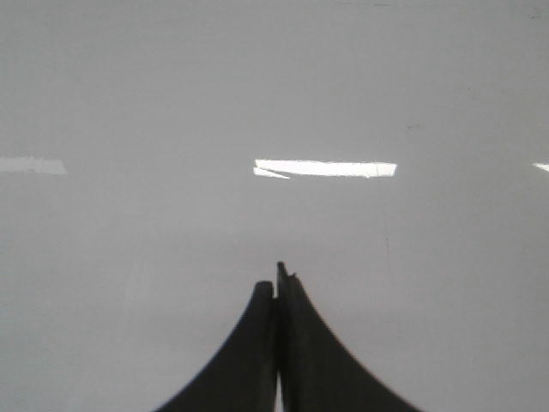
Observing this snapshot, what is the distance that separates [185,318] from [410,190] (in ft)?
0.688

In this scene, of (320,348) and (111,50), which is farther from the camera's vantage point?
(111,50)

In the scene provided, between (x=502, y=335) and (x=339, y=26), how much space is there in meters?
0.274

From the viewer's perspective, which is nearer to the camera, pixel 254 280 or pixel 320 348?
pixel 320 348

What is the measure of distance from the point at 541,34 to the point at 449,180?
0.441 ft

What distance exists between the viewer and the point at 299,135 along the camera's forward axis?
343mm

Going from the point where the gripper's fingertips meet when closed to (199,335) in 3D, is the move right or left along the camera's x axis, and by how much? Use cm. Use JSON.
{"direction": "left", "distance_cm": 6.2}

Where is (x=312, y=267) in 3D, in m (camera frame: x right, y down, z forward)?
(0.033, 0.057, 0.341)

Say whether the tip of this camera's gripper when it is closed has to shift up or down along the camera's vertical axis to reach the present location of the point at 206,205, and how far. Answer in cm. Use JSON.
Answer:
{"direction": "up", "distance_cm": 2.4}

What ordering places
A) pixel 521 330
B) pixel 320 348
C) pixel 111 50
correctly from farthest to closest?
pixel 111 50
pixel 521 330
pixel 320 348

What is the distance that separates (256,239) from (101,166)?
0.471ft

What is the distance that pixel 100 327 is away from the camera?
354 mm

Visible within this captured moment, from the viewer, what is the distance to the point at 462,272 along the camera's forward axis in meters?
0.333

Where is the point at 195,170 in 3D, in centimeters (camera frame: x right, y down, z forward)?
(-6.3, -2.1, 35.0)

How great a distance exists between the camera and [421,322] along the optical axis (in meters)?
0.335

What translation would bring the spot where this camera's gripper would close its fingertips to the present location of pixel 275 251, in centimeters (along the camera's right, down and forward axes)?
(0.0, 1.3, 22.7)

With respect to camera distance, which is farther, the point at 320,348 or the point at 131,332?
the point at 131,332

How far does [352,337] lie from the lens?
0.338 meters

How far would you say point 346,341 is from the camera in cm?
33.9

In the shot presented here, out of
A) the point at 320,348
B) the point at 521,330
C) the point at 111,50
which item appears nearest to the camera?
the point at 320,348

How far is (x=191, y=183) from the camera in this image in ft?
1.148

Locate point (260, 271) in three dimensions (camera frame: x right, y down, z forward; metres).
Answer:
(-0.009, 0.062, 0.345)

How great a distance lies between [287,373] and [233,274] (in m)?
0.263

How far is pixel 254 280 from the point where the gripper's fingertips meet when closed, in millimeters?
232

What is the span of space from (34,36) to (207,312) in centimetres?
27.4

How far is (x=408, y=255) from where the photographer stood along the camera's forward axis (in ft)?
1.102

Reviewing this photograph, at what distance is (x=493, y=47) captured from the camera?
335mm
